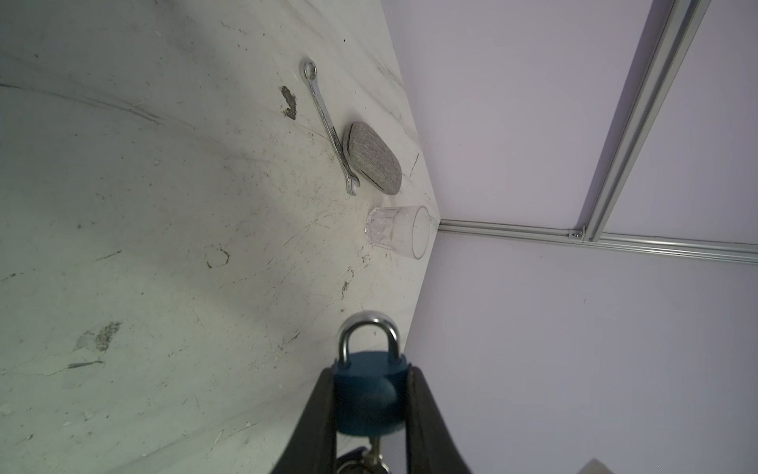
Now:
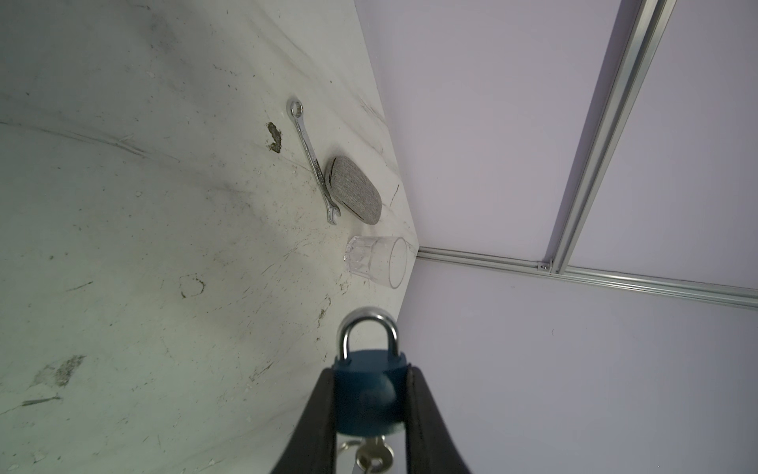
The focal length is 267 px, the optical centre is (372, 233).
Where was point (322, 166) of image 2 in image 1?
[339, 133]
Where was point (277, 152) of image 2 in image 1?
[293, 118]
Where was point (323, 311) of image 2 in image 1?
[346, 283]
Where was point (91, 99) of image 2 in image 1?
[100, 61]
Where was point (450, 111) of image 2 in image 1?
[473, 67]
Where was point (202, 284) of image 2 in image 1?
[227, 254]
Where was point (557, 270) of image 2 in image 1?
[590, 238]
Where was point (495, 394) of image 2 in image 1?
[522, 365]
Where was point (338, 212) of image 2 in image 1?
[357, 183]
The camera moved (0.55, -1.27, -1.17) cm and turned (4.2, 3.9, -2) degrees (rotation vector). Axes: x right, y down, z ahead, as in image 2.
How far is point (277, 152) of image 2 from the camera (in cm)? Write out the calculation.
Match in image 1: (293, 118)
Lens distortion: small, but non-square pixels can throw off triangulation
Depth ~ 31.3 cm
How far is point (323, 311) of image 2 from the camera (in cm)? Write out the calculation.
Match in image 1: (346, 283)
Lens distortion: small
Without the rotation = (346, 283) rotated by (-4.2, -3.9, 2) degrees = (325, 303)
Shift in y = 303 - 311 = -8 px, too small to triangulate
Depth ~ 42.7 cm
